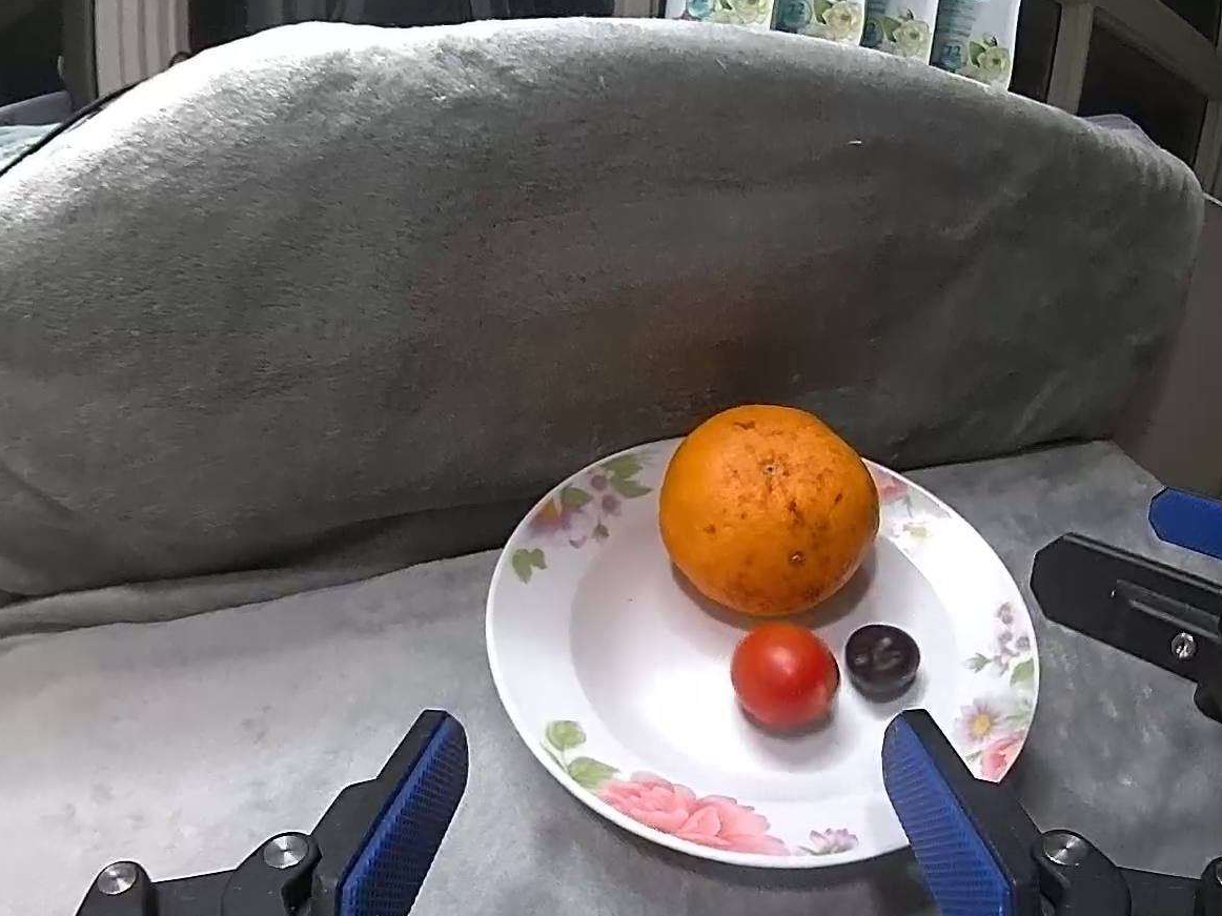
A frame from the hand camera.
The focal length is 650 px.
**To grab the dark plum, should the gripper move toward the left or right side of the image?
(a) right (b) left**
(a)

**Which way must the camera pan, right or left, for the dark plum to arrive at the middle of the frame?
(a) left (b) right**
(b)

